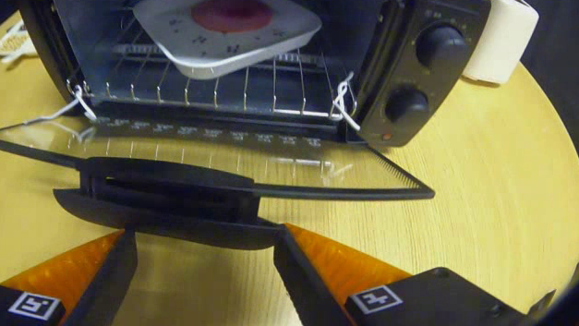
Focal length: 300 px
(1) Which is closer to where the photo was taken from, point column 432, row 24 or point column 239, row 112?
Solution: Point column 432, row 24.
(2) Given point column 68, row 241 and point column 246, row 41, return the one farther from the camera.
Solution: Point column 246, row 41.
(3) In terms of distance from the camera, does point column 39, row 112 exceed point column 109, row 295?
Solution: Yes.
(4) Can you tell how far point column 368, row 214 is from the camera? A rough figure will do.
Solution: 25 cm.
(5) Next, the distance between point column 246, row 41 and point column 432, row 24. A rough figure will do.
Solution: 15 cm.
